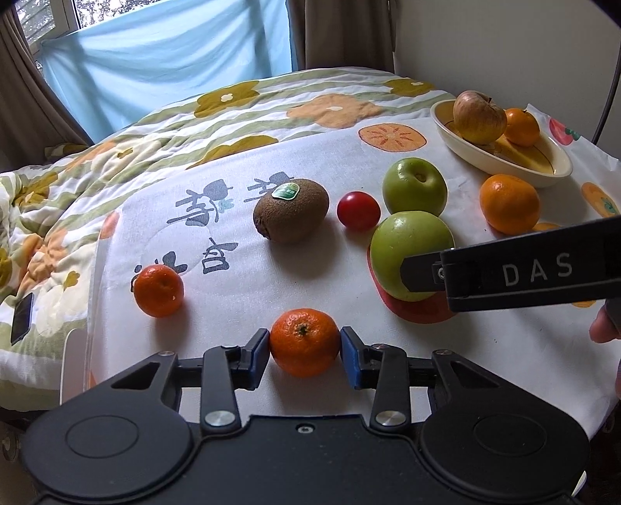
- Who is nearer to the camera, the point at (85, 145) or the point at (435, 259)?
- the point at (435, 259)
- What's the extra depth of the point at (522, 195) beyond the point at (425, 458)?
- 13.1 cm
- Quick one: the point at (391, 362) nearer the lens than the point at (142, 355)? Write 1 for yes and 0 for no.
- 1
- I'd like the distance from the camera to the point at (168, 272).
- 18.0 cm
